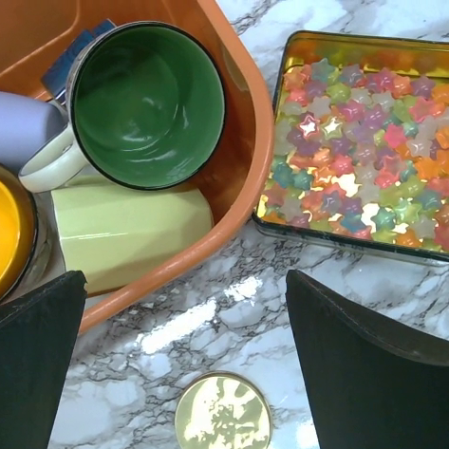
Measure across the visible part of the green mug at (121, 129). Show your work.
Actual size ≈ 9.3 cm
Edge pixels: (119, 26), (123, 185)
Size in the image = √((123 − 119)² + (185 − 26)²) = 159 px
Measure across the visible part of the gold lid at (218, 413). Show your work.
Actual size ≈ 8.1 cm
Edge pixels: (176, 413), (270, 413)
Size in the image = 270 − 176 = 94 px
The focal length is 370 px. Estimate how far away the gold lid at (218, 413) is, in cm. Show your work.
Depth = focal length × actual size / size in the image = 370 × 8.1 / 94 = 31.9 cm
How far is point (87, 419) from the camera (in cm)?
34.9
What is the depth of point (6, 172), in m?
0.293
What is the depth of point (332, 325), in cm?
9.7
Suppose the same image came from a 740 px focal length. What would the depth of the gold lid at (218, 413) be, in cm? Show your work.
Depth = focal length × actual size / size in the image = 740 × 8.1 / 94 = 63.8 cm
